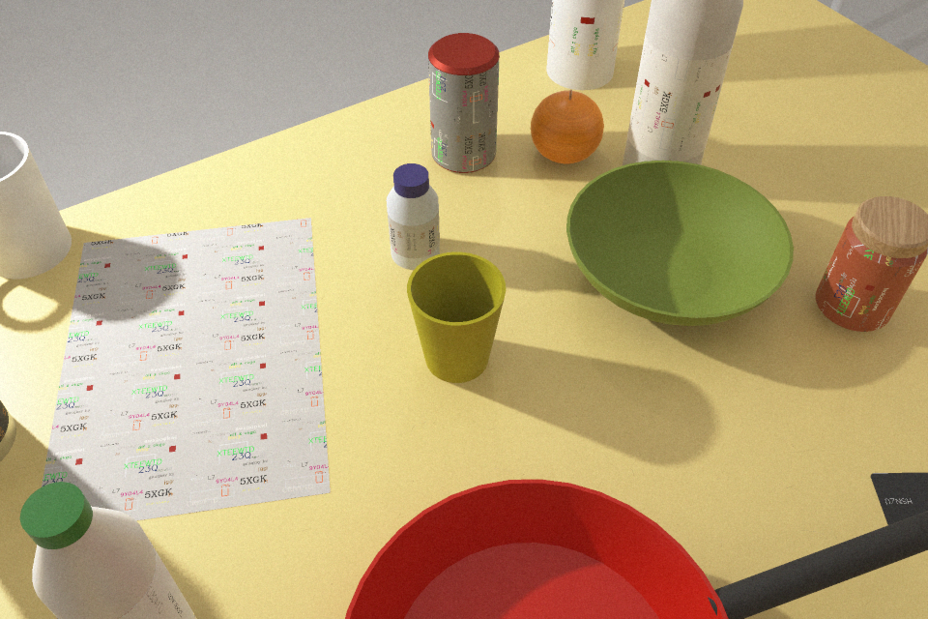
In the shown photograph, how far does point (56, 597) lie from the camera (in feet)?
1.455

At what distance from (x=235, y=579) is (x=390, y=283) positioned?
11.37 inches

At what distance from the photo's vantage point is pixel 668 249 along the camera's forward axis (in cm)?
79.5

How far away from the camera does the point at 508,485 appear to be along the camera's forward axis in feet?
1.940

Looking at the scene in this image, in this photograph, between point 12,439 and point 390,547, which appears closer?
point 390,547

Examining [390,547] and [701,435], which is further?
[701,435]

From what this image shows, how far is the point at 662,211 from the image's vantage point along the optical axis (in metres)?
0.813

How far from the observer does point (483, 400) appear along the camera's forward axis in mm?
690

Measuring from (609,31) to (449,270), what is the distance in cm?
38.6

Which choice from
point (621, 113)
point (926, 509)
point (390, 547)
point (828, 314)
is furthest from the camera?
point (621, 113)

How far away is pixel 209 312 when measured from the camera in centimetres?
75.0

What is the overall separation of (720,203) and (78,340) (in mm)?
579

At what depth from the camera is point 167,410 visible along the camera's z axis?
26.92 inches

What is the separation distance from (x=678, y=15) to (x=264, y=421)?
0.469 m

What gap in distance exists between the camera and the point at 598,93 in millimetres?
959

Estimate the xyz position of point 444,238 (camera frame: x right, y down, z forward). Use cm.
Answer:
(-1.9, -6.6, 81.0)

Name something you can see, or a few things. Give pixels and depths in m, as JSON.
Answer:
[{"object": "jar", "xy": [874, 263], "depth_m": 0.674}, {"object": "cup", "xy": [456, 300], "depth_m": 0.706}]

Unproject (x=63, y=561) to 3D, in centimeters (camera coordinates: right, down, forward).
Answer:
(-20.0, 12.6, 43.2)
